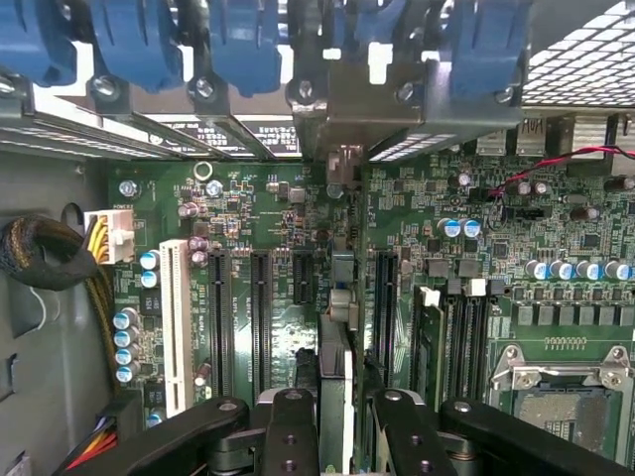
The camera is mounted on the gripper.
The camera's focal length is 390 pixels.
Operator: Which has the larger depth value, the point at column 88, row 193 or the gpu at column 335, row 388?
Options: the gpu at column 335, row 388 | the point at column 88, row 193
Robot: the point at column 88, row 193
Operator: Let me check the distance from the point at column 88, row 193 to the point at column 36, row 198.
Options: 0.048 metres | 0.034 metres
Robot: 0.034 metres
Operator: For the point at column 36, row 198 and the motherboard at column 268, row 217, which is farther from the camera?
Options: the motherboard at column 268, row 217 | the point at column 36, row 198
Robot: the motherboard at column 268, row 217
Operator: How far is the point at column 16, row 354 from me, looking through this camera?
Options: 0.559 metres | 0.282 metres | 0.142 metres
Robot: 0.142 metres
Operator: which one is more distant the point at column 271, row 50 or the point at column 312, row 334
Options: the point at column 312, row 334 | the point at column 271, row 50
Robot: the point at column 312, row 334
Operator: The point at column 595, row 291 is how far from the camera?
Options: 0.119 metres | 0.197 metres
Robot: 0.197 metres
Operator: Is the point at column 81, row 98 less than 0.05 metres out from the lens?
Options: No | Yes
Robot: No
